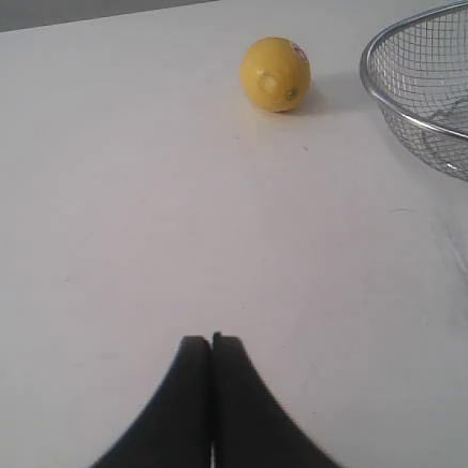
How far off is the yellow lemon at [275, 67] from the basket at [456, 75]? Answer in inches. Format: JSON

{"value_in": 5.5}

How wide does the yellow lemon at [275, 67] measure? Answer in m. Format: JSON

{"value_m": 0.058}

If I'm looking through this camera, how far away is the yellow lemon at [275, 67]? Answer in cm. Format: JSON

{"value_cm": 41.2}

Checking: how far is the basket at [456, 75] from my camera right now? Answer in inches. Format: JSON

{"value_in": 16.2}

